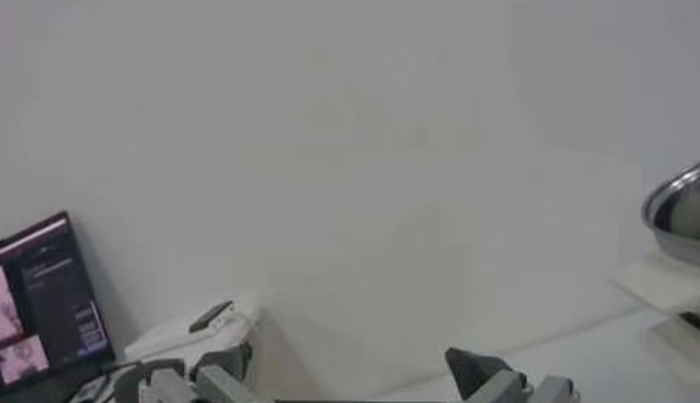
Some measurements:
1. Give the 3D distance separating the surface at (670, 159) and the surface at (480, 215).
The vector from the surface at (670, 159) to the surface at (480, 215) has a length of 24.9 cm.
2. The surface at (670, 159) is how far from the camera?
From the lens, the surface at (670, 159) is about 65.9 cm away.
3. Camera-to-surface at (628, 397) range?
From where the picture was taken, the surface at (628, 397) is about 53.4 cm away.
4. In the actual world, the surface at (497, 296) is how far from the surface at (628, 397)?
The vector from the surface at (497, 296) to the surface at (628, 397) has a length of 21.3 cm.
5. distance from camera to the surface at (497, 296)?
The depth at the surface at (497, 296) is 71.1 cm.
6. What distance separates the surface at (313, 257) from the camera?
Along the camera's viewing axis, the surface at (313, 257) is 73.8 cm out.
